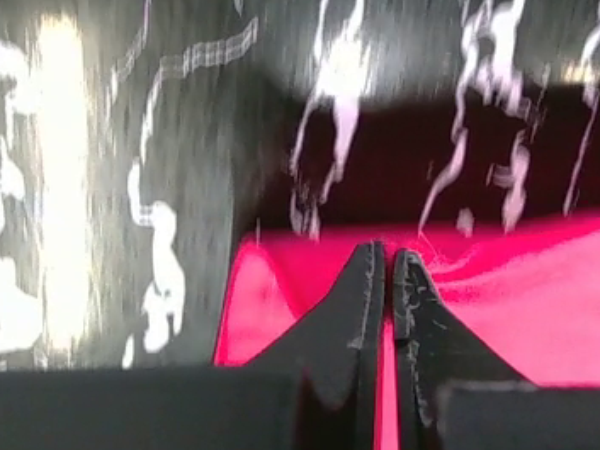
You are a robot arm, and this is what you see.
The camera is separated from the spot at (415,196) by 9.3 inches.
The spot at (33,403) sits 1.4 inches from the camera.
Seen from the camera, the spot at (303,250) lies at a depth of 9.3 inches.
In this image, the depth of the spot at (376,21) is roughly 8.3 inches.
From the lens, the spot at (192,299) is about 9.6 inches away.
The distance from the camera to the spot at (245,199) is 9.1 inches.
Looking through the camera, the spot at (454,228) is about 9.6 inches away.
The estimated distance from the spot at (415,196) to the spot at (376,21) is 2.5 inches.
